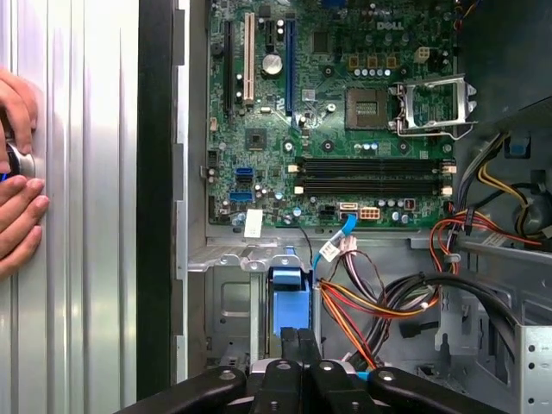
### Which of these is closer to the viewer: the spot at [371, 188] or the blue carrier @ [287, 303]? Tell me briefly.
The blue carrier @ [287, 303] is the nearer one.

### How far do you reckon the ribbed table @ [87, 258] is from the green motherboard @ [345, 129]? Use cm. Tell me briefly.
Straight line: 30.4 centimetres.

### Depth of the spot at [228, 197] from the viewer? Use cm. Tell me briefly.
Maybe 34.2 centimetres.

### Estimate the camera's range to the green motherboard @ [345, 129]. Use cm. Tell me briefly.
The depth is 34.1 centimetres.

### How long would a straight line from the blue carrier @ [287, 303] to the spot at [511, 362] be? Use cm. Tell me briefly.
Close to 17.0 centimetres.

### distance from camera to the spot at [272, 27]? Use cm. Tell me briefly.
33.6 centimetres from the camera.

### Tell which is farther away: the ribbed table @ [87, 258] or the spot at [511, 362]. Tell me briefly.
The ribbed table @ [87, 258] is deeper.

### Can you tell if the spot at [271, 282] is closer to the camera than the spot at [395, 283]? Write 1 for yes and 0 for no.
1

